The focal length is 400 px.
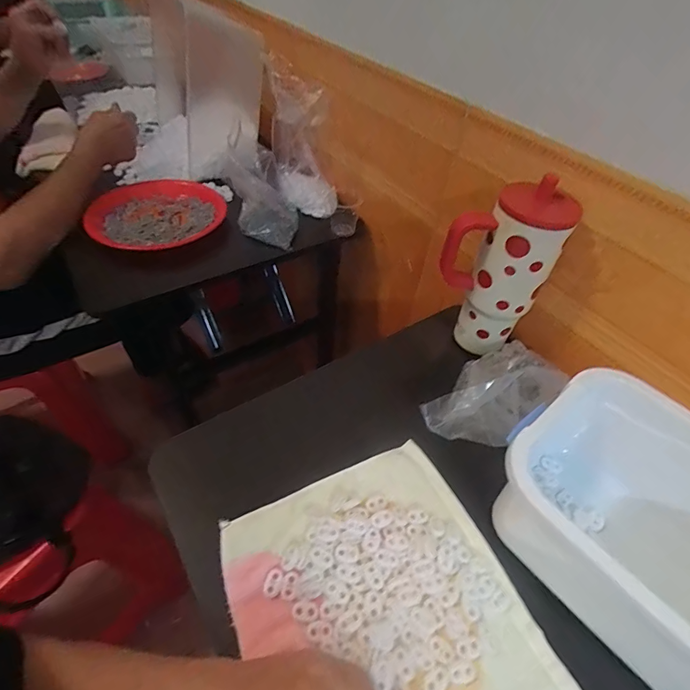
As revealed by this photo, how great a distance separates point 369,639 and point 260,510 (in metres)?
0.15

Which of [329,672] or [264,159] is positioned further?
[264,159]

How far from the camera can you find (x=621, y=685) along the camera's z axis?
1.169ft

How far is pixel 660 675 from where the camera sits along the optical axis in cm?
33.4

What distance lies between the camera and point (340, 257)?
82.6cm

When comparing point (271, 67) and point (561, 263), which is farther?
point (271, 67)

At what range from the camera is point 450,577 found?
1.201 ft

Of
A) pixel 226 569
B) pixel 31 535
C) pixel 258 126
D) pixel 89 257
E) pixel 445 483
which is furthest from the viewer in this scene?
pixel 258 126

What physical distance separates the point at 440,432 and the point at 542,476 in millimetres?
134

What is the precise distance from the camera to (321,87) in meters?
0.67

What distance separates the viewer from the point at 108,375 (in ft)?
3.67

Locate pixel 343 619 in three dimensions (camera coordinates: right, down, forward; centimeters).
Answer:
(-0.1, 22.8, 33.4)

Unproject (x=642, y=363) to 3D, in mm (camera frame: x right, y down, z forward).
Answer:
(357, 22, 482)

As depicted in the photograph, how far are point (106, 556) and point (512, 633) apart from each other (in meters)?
0.73

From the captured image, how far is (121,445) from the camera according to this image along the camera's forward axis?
4.185 ft

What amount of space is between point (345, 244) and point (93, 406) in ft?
2.96

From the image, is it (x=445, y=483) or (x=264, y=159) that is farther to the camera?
(x=264, y=159)

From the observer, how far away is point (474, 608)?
34.8cm

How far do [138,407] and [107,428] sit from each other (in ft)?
0.36

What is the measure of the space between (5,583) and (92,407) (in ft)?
2.04

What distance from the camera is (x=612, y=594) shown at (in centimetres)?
36.7

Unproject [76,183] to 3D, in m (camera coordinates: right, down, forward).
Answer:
(-0.536, -0.323, 0.802)

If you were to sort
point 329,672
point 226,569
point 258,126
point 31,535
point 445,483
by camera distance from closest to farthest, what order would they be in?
1. point 329,672
2. point 226,569
3. point 445,483
4. point 31,535
5. point 258,126
